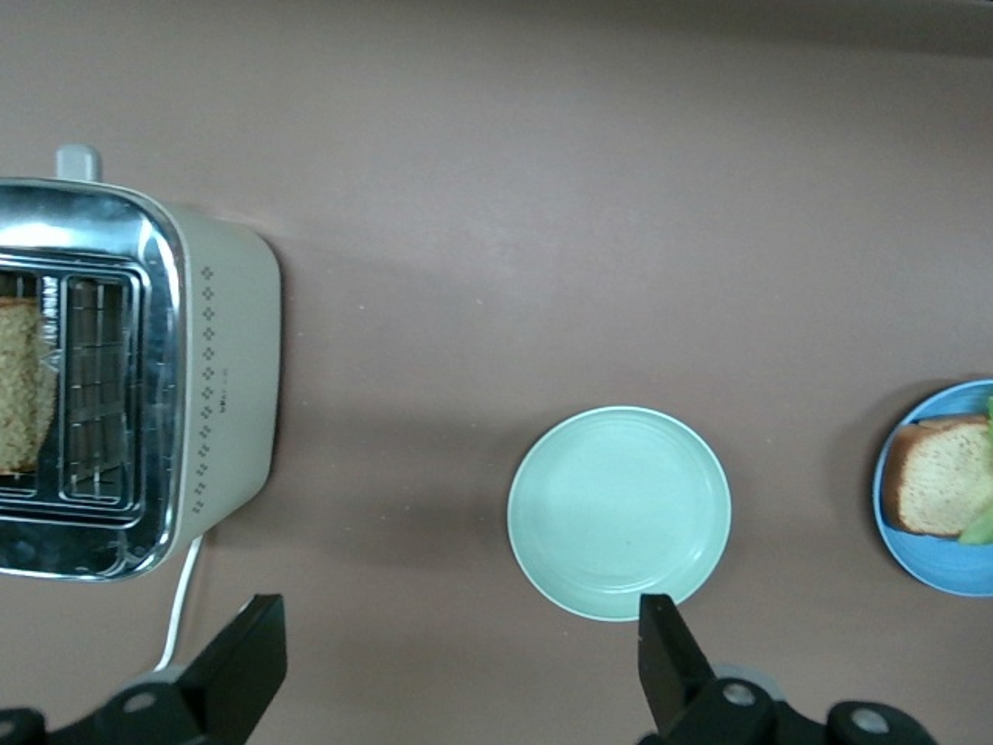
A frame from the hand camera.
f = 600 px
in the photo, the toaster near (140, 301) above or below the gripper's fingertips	above
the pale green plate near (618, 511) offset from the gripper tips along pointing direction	38.3 cm
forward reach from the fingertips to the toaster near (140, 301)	20.4 cm
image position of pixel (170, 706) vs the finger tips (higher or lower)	lower
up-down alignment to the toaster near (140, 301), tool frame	up by 9.1 cm
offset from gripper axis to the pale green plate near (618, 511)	right by 11.7 cm and down by 9.4 cm
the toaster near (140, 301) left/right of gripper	left
